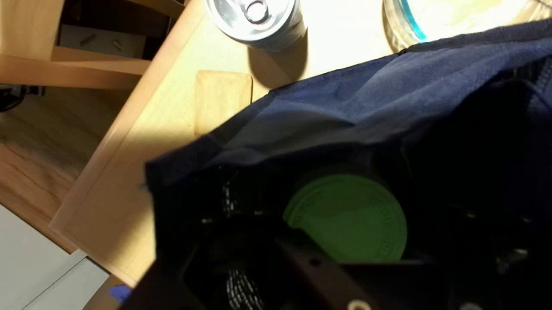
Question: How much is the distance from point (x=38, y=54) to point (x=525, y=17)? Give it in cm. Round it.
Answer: 45 cm

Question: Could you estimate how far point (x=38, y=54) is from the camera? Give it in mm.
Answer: 292 mm

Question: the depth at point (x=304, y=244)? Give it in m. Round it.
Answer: 0.09 m

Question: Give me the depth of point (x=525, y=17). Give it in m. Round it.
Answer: 0.29 m

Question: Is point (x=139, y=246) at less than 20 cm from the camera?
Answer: Nope

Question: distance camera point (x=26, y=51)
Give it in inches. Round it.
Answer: 11 in

